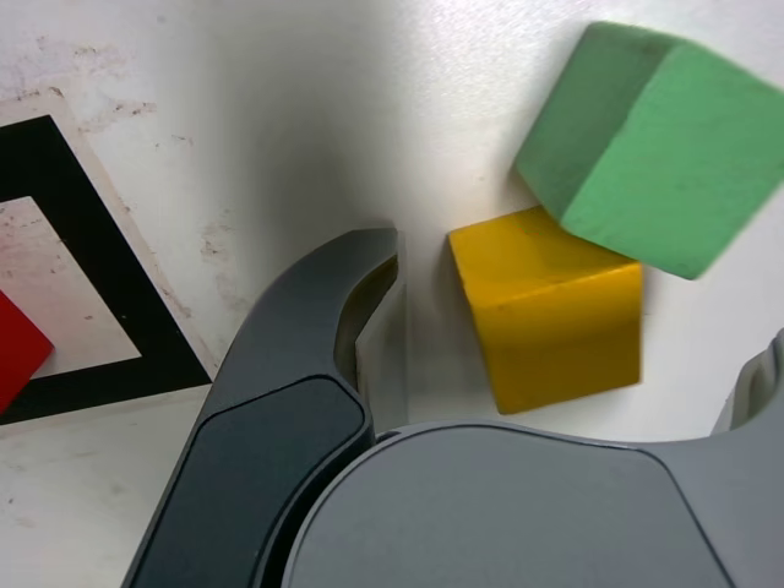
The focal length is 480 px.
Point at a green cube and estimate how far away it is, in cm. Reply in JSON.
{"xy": [652, 152], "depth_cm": 9.6}
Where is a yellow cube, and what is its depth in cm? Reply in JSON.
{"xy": [554, 299], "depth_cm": 11.3}
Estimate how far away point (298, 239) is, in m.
0.144
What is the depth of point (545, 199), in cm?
11.3
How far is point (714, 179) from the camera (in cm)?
9.8
